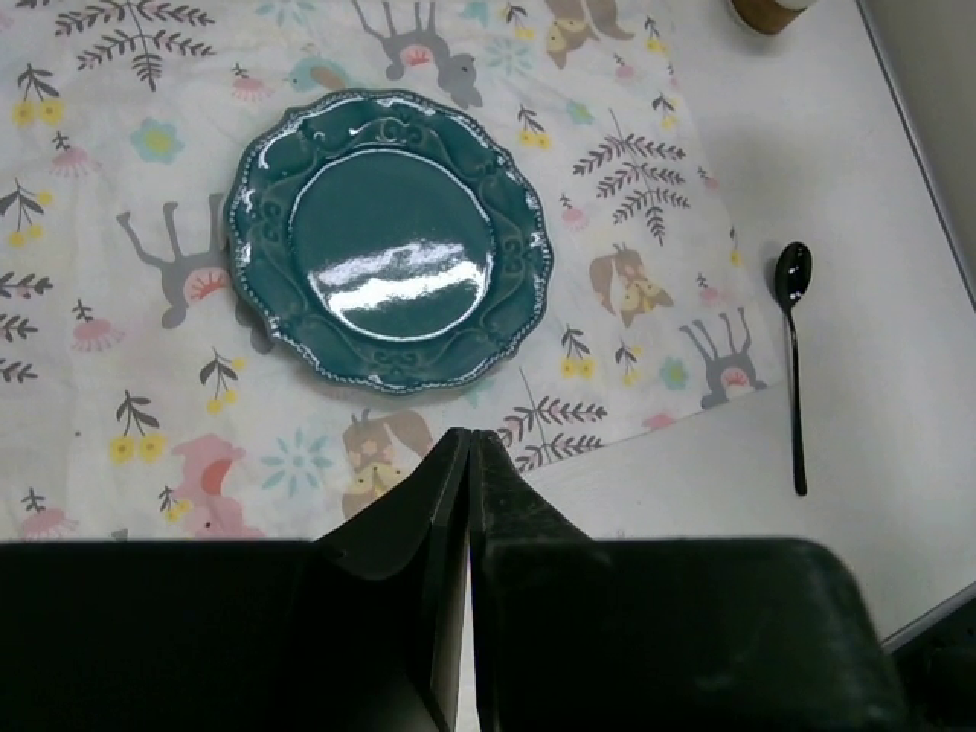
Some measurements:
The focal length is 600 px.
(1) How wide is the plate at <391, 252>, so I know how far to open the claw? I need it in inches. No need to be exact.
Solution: 8
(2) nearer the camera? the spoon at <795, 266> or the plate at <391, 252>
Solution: plate
